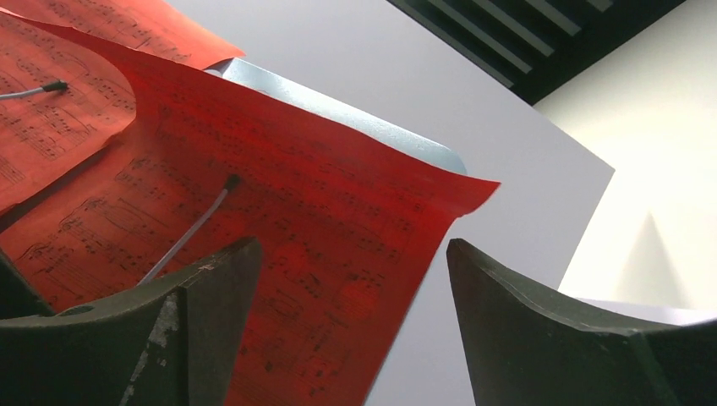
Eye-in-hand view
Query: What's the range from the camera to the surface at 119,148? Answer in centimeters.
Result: 23.1
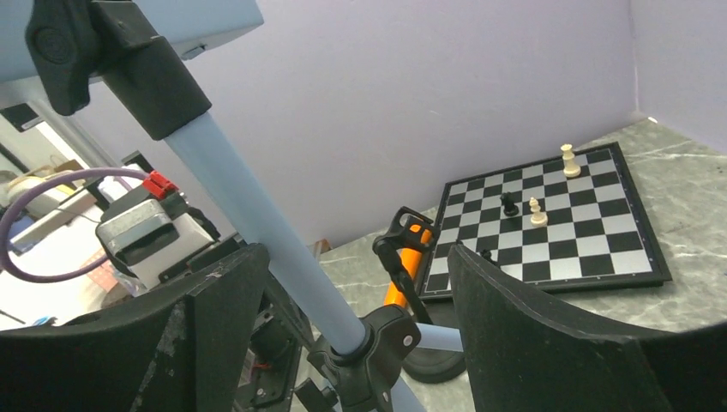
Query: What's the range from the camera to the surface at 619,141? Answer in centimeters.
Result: 66.7
